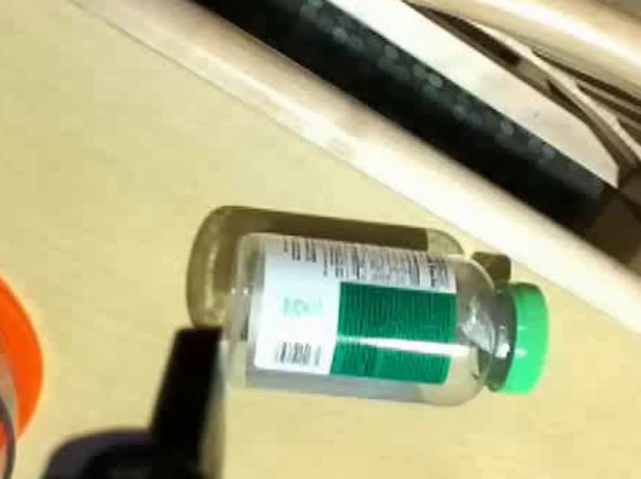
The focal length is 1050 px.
Give the true size of the bottle at (366, 320) along its longest axis.
roughly 16.1 centimetres
Camera-to-bottle at (366, 320) range?
roughly 50.5 centimetres
The bottle at (366, 320) less wide than 15 centimetres?
yes
